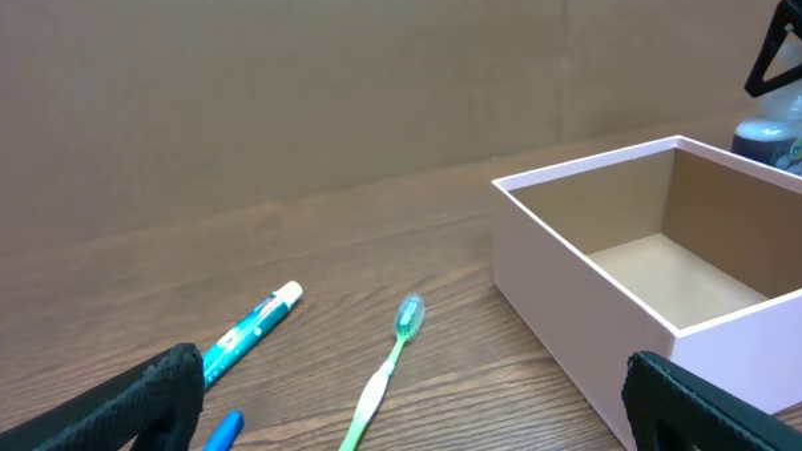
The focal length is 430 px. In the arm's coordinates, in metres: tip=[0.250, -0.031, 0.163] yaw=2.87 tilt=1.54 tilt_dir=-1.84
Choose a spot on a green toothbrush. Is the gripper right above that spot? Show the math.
Green toothbrush: at (410, 315)
Where the gripper would land: below the image
Error right in the image ≈ -0.021 m
Error up in the image ≈ 0.195 m
Image right, in the arm's axes = (cos(yaw), sin(yaw)) = (cos(2.87), sin(2.87)) = (-0.963, 0.268)
Image up, in the arm's axes = (-sin(yaw), cos(yaw)) = (-0.268, -0.963)
Move = error right × image right + error up × image up = -0.021 × (-0.963, 0.268) + 0.195 × (-0.268, -0.963) = (-0.032, -0.193) m
Target = tip + move = (0.250, -0.031) + (-0.032, -0.193) = (0.218, -0.224) m
Length of the move = √((-0.032)² + (-0.193)²) = 0.196 m
Lined up (within 0.02 m)? 0.196 ≥ 0.02, so no
